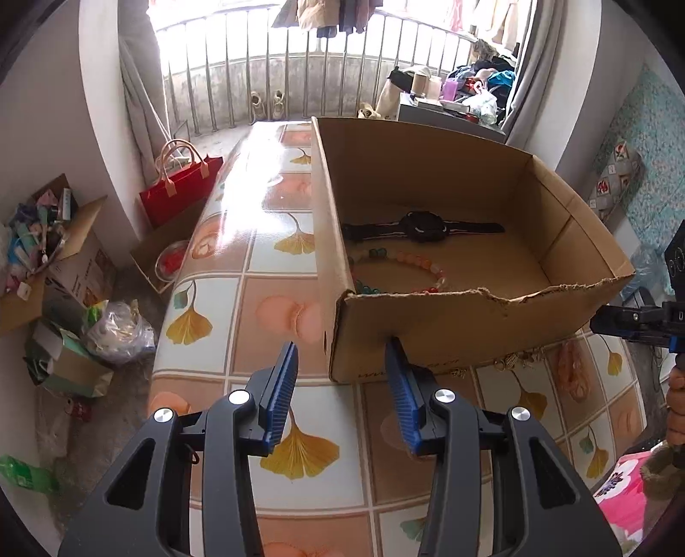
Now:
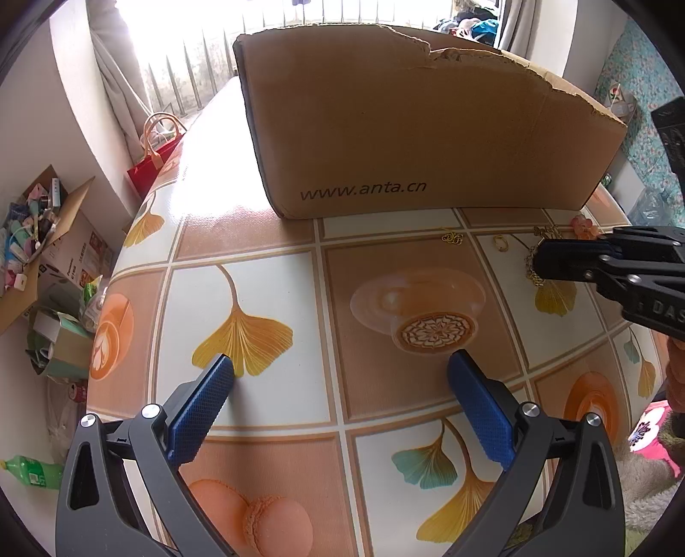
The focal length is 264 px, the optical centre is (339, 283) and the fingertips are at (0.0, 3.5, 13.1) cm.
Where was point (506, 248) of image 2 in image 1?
[503, 368]
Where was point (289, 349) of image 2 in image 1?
[336, 460]
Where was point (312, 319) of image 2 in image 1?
[353, 442]
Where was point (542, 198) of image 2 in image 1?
[542, 339]
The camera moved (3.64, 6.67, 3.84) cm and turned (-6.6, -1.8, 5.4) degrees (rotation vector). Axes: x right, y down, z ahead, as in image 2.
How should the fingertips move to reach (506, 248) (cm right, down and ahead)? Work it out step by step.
Match in image 1: (503, 368)
Lens distortion: too large to triangulate
Depth by eye ≈ 14.9 cm
Right of the camera ≈ 11.2 cm
Down from the camera ≈ -2.3 cm
Offset = (right, down, depth) - fingertips = (11.2, -2.3, 14.9) - (0.0, 3.5, 13.1) = (11.2, -5.8, 1.8) cm
Between the fingers? no
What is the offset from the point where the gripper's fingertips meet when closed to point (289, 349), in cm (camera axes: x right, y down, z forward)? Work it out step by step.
Match in image 1: (336, 460)
Lens distortion: too large to triangulate
Depth by eye ≈ 11.8 cm
Right of the camera ≈ -2.3 cm
Down from the camera ≈ 3.1 cm
Offset = (right, down, depth) - fingertips = (-2.3, 3.1, 11.8) - (0.0, 3.5, 13.1) = (-2.3, -0.4, -1.3) cm
Between the fingers? maybe
